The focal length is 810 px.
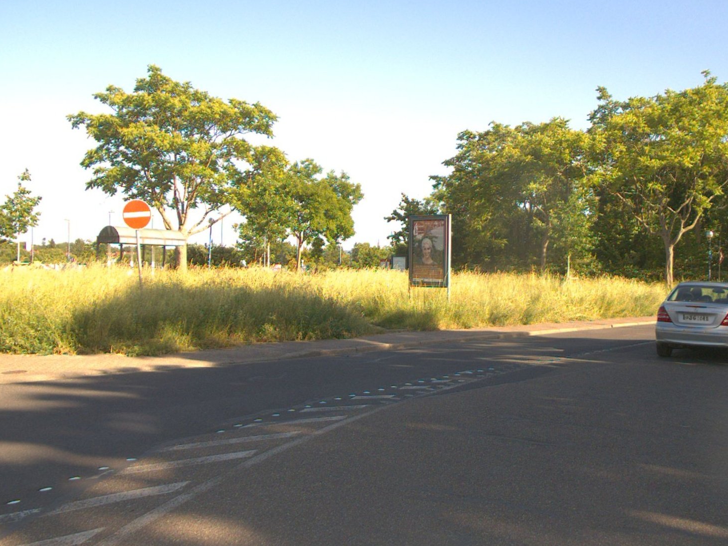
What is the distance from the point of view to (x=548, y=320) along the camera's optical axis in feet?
81.4

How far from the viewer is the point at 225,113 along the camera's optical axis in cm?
4412

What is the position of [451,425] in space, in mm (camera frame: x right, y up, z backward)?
(884, -1464, -8124)

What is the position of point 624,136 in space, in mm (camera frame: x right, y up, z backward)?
(15160, 7589, -46395)

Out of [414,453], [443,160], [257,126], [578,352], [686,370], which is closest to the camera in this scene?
[414,453]

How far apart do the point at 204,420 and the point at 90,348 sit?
7.14 m

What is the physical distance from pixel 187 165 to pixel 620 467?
41999 mm

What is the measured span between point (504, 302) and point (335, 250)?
104ft

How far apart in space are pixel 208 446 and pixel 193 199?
41709 mm

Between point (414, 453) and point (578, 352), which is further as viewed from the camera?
point (578, 352)

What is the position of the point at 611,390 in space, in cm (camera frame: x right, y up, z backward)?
(335, -152, -1079)

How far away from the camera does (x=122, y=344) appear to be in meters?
14.9

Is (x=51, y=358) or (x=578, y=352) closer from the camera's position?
(x=51, y=358)

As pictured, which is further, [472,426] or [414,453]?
[472,426]

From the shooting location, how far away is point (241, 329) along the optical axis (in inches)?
647

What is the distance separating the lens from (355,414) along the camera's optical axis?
8.77 m

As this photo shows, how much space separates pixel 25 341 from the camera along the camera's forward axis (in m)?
14.9

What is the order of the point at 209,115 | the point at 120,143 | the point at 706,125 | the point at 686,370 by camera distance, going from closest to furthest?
the point at 686,370
the point at 706,125
the point at 209,115
the point at 120,143

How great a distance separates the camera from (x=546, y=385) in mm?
11205

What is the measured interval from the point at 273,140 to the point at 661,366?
3643 cm

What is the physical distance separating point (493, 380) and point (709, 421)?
3.33 m

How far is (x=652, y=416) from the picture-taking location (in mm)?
9014

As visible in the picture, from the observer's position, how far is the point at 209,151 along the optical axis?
44.2m
